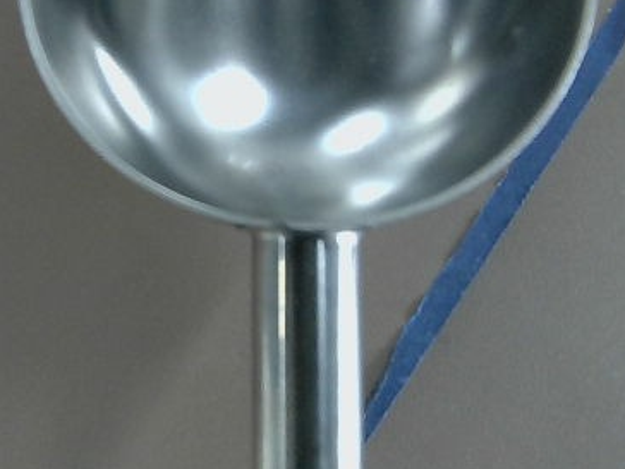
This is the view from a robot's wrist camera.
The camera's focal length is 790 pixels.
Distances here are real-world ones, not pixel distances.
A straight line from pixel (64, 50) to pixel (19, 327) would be 139 mm long.
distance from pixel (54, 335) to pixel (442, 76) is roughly 157 mm
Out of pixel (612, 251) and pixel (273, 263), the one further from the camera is pixel (612, 251).
